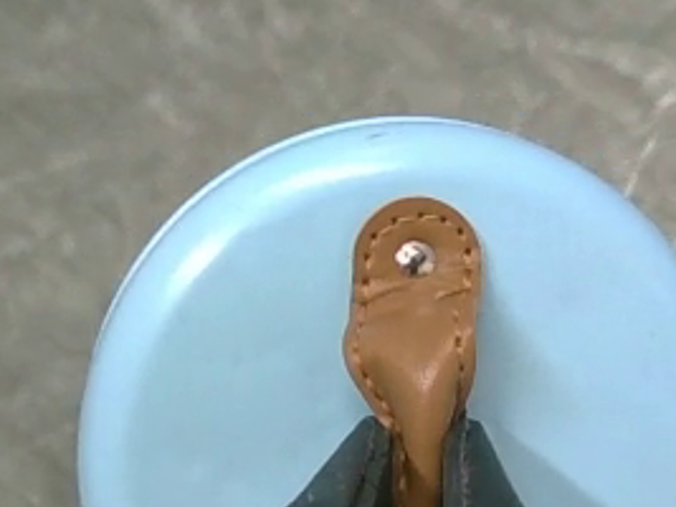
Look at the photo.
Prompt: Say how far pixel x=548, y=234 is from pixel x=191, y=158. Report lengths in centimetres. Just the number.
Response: 37.9

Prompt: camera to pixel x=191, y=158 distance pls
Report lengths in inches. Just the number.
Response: 20.3

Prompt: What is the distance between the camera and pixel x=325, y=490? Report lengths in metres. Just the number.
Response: 0.110

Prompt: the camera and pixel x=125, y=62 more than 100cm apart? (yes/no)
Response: no

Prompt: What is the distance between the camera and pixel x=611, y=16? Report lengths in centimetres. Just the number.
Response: 54.0

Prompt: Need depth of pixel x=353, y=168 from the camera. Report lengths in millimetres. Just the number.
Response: 158

